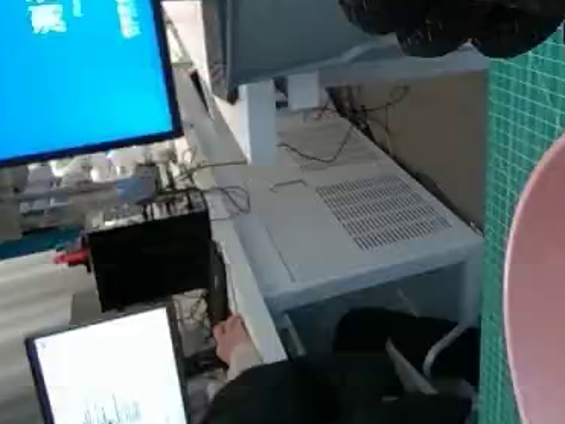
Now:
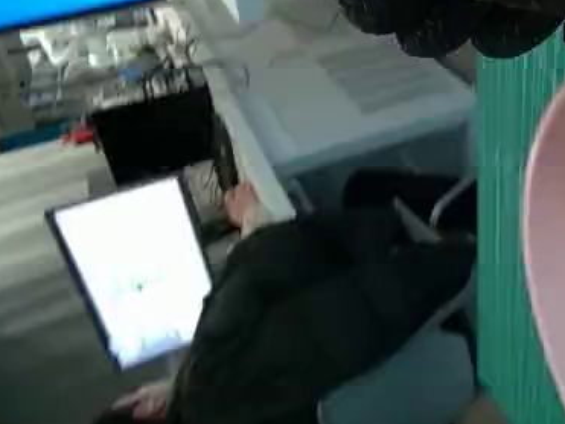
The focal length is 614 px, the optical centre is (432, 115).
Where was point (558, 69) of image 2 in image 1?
hidden
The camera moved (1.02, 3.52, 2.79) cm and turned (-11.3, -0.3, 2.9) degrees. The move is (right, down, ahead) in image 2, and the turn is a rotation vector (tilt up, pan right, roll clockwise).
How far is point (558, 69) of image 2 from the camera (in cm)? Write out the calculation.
Match in image 1: hidden, so can't triangulate
Depth ≈ 36.8 cm
